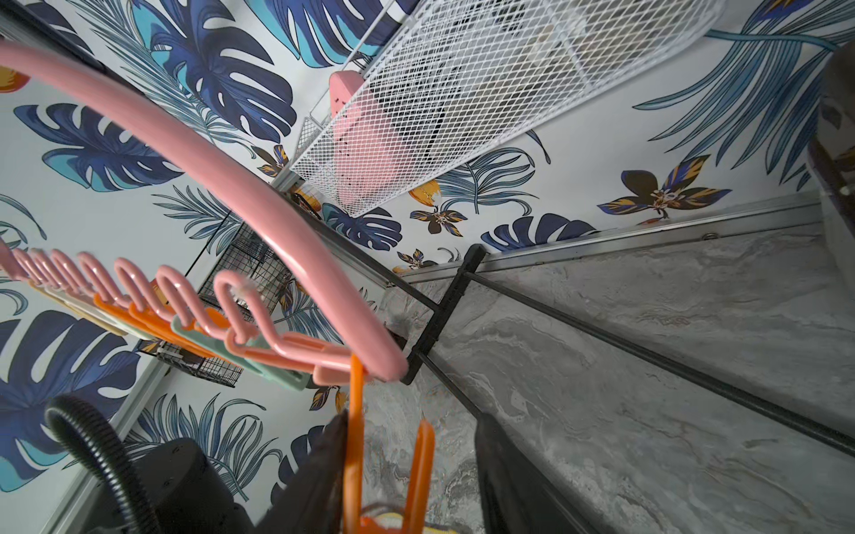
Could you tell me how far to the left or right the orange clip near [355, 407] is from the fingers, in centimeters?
Looks like 1.8 cm left.

